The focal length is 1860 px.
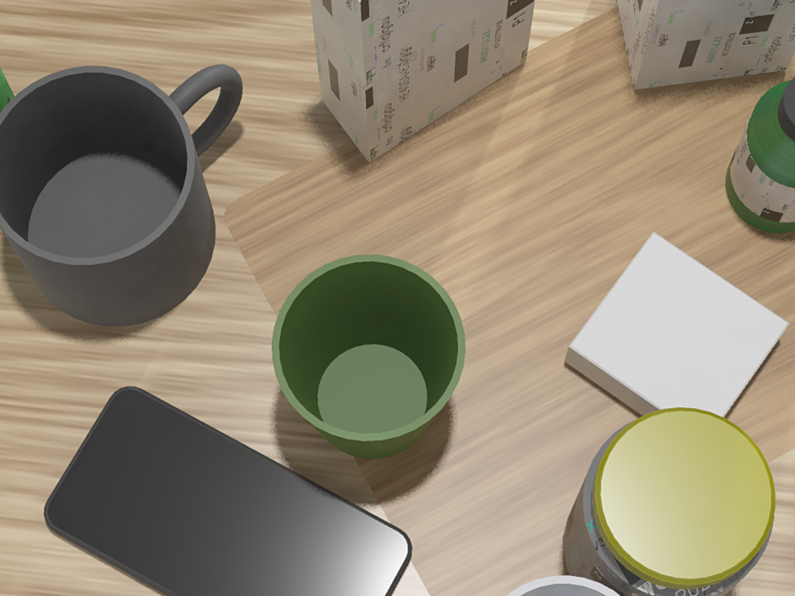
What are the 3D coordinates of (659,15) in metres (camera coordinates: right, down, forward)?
(0.112, -0.121, 0.795)

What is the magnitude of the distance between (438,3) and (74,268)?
0.599 ft

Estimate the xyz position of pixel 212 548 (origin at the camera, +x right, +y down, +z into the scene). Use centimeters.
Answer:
(-7.9, 10.7, 79.8)

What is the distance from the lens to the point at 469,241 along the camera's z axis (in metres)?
0.85

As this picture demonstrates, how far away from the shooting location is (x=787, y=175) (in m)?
0.79

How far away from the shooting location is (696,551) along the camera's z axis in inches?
26.98

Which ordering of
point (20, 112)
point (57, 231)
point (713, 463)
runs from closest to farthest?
point (713, 463)
point (20, 112)
point (57, 231)

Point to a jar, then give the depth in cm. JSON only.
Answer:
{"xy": [672, 507], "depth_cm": 69.0}

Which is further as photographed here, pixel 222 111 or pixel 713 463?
pixel 222 111

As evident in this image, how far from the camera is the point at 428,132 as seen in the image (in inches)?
34.02

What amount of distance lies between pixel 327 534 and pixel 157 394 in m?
0.10

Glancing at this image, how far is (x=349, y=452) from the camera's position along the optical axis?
80.3 centimetres

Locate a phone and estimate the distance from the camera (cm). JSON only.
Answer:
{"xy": [214, 512], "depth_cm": 80.3}

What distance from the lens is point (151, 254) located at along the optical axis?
768mm

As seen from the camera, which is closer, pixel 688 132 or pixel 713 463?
pixel 713 463

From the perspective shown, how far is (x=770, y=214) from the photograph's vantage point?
2.718 ft

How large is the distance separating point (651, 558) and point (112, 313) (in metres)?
0.27

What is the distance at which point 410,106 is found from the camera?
82.9cm

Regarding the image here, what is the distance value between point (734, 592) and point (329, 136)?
27.5cm
